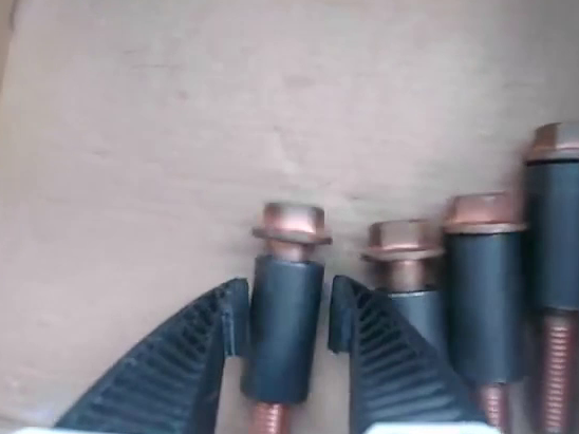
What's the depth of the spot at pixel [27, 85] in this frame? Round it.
16 cm
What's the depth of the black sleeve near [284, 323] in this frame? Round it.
12 cm
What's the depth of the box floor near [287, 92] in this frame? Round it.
15 cm
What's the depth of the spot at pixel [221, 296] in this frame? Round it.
11 cm
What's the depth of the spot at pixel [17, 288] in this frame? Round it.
16 cm
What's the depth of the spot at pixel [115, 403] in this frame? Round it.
9 cm
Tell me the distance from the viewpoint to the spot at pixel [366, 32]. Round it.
15 cm
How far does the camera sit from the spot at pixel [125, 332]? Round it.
15 cm
